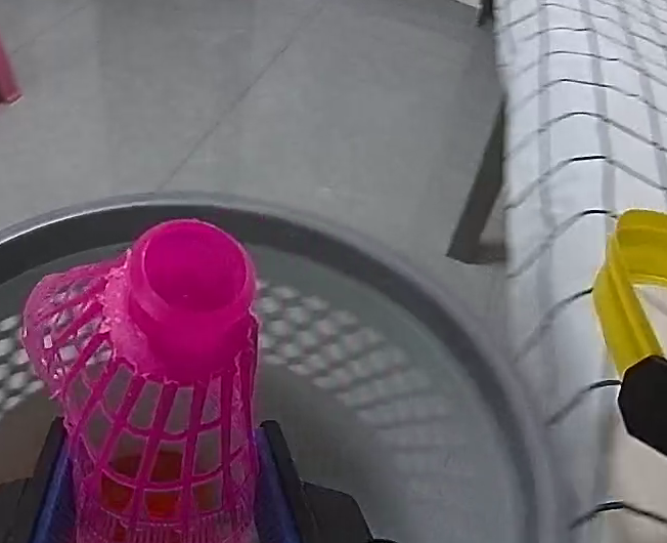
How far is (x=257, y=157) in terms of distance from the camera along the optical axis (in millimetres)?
1459

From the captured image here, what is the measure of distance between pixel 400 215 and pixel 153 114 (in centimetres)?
67.0

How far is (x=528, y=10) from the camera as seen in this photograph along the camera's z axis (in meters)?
0.486

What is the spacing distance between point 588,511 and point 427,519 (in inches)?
4.17

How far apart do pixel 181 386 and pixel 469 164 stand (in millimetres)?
1586

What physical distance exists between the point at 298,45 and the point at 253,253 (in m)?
1.757

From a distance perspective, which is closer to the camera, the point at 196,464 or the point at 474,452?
the point at 196,464

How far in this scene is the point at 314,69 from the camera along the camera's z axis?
179.5cm

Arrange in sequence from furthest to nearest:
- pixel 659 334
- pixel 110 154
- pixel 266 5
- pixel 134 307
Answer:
pixel 266 5, pixel 110 154, pixel 659 334, pixel 134 307

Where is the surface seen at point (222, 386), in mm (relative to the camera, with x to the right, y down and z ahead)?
(-16, 17, 89)

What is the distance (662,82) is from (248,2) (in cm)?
192.0

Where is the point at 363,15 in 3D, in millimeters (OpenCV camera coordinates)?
(143, -896, 2116)

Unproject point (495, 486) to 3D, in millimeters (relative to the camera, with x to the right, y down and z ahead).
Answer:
(62, 75, 214)

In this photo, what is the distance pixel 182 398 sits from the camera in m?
0.089

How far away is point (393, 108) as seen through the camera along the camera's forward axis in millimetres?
1712

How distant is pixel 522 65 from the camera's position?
16.81 inches

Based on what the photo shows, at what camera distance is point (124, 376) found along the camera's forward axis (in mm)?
90

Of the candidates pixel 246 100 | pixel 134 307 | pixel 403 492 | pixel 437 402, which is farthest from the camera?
pixel 246 100

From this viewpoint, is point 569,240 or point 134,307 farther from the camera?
point 569,240

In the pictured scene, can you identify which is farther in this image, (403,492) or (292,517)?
(403,492)

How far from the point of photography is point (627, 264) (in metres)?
0.162

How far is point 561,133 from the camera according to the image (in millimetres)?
331

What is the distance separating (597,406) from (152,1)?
215.7cm
